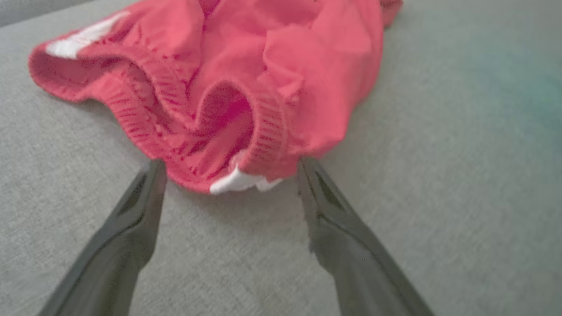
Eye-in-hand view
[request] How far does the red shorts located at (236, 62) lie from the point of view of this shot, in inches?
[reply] 7.7 in
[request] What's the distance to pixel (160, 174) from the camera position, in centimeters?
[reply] 9.3 cm
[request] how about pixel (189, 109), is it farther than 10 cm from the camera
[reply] yes
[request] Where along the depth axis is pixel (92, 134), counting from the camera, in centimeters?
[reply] 17.1 cm
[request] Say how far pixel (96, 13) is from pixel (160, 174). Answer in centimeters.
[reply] 27.1 cm
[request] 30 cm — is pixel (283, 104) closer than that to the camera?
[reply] yes
